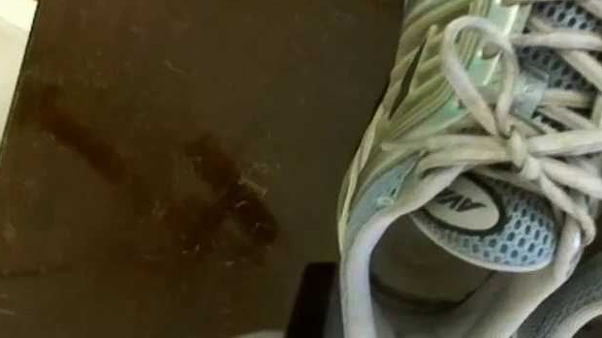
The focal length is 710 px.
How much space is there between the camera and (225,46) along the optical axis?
33.5cm

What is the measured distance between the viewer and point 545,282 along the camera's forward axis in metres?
0.235

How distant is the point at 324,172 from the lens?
1.166 ft

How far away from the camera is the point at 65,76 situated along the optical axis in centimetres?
36.4

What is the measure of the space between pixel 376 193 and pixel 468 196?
3.4cm

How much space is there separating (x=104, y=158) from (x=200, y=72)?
0.076 metres

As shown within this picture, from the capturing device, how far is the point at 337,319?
0.144 m

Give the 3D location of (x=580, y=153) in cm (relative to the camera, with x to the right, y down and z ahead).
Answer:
(8.5, -0.5, 20.8)

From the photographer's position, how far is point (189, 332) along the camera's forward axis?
0.432 metres

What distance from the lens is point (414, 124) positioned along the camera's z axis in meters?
0.238

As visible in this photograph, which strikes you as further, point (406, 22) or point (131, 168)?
point (131, 168)

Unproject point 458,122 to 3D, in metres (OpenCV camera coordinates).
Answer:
(0.049, -0.015, 0.220)

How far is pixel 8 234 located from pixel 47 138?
0.242 feet

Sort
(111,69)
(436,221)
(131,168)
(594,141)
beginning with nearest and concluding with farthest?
1. (594,141)
2. (436,221)
3. (111,69)
4. (131,168)

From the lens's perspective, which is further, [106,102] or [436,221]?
[106,102]

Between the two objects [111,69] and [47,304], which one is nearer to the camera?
[111,69]

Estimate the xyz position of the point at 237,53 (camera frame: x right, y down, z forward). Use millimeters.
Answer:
(-28, -53, 336)

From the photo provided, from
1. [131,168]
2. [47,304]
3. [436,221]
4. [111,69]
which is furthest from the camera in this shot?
[47,304]

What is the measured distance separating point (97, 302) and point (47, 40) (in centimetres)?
16.0

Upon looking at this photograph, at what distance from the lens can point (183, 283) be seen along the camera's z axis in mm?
413

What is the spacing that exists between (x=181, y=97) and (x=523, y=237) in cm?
19.5

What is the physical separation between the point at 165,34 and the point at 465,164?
18.0cm

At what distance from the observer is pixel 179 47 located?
341 mm
